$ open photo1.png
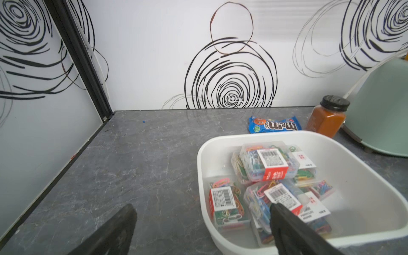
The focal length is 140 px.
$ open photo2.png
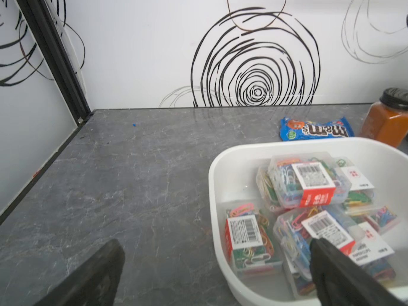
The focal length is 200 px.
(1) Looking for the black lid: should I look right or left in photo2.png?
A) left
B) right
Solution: B) right
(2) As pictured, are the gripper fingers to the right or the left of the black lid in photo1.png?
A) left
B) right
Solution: A) left
